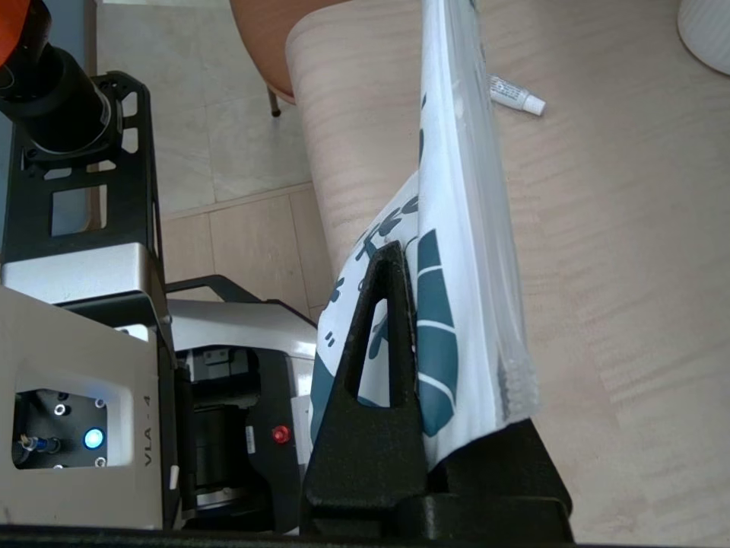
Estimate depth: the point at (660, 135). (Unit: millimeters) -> About 322mm.
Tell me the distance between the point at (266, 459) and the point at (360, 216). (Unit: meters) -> About 0.607m.
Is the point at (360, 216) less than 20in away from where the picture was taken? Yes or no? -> Yes.
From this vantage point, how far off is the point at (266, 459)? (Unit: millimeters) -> About 798mm.
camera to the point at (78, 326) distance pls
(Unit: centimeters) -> About 35.7cm.
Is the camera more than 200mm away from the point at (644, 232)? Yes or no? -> Yes.
